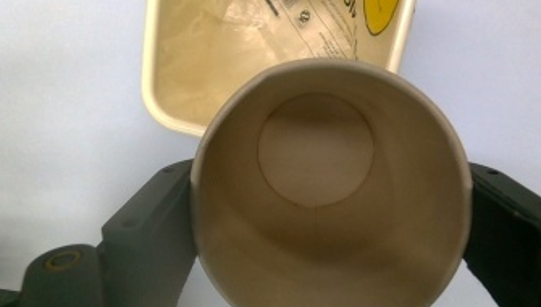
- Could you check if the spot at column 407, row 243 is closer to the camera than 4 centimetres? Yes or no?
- no
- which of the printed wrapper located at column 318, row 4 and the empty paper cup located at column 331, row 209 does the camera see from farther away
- the printed wrapper
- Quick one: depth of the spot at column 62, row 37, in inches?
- 14.4 inches
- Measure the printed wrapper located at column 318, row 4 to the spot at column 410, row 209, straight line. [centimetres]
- 28.2 centimetres
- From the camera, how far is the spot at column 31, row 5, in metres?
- 0.361 metres
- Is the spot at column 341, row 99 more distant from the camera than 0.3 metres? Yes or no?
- no
